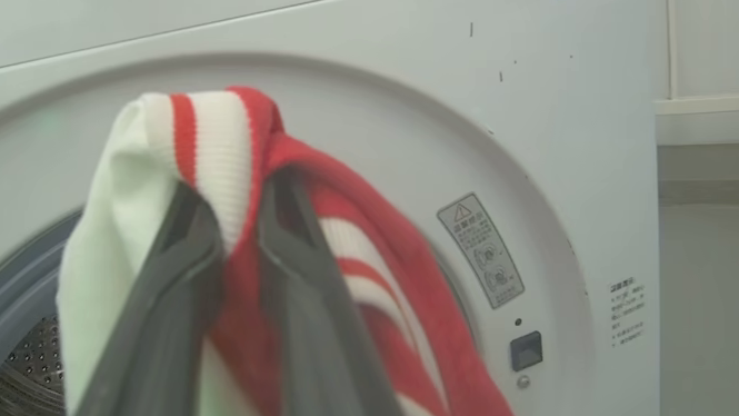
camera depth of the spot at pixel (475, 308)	37.4 centimetres
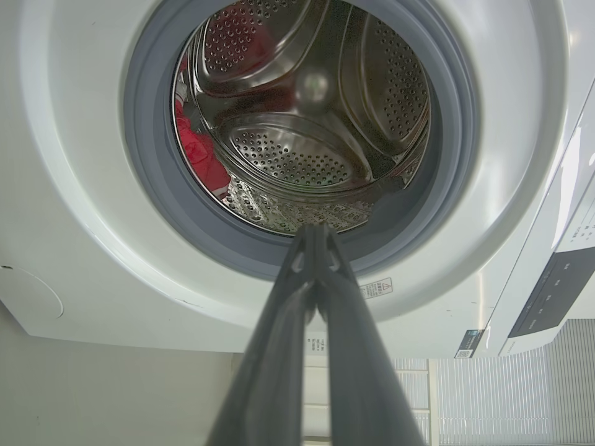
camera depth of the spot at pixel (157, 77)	28.6 centimetres
